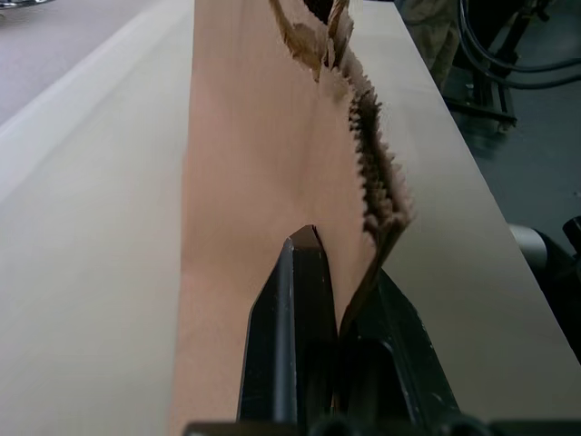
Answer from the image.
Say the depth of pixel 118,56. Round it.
14 inches

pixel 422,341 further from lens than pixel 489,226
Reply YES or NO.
NO

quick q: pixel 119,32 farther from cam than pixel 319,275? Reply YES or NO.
YES

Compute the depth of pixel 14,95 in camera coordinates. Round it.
12 inches

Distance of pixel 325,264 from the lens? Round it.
3 inches

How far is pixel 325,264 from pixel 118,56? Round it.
15 inches

